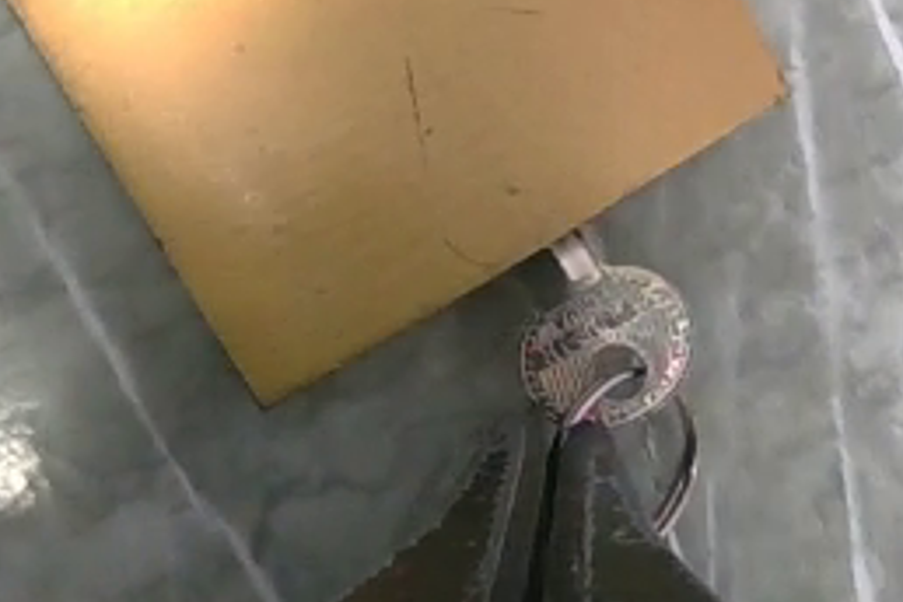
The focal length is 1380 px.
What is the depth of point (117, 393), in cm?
14.3
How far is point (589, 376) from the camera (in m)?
0.148
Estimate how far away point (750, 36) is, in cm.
14.3
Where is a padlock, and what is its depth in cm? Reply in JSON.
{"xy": [379, 43], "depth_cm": 13.2}
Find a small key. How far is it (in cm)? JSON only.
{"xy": [617, 306], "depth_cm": 14.9}
